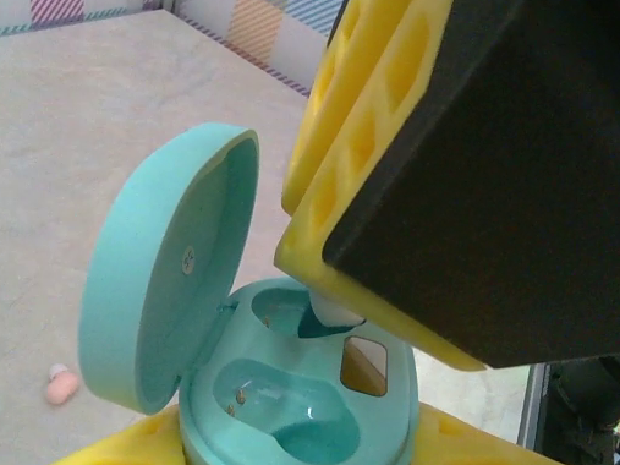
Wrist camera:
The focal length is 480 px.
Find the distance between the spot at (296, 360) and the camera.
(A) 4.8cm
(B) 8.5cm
B
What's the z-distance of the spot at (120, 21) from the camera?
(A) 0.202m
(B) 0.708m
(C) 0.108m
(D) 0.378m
B
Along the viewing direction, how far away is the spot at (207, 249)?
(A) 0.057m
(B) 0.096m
B
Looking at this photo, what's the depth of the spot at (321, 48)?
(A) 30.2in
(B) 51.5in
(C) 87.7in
A
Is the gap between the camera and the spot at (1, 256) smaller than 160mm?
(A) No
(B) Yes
A
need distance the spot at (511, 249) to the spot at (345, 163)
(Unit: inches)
0.9in
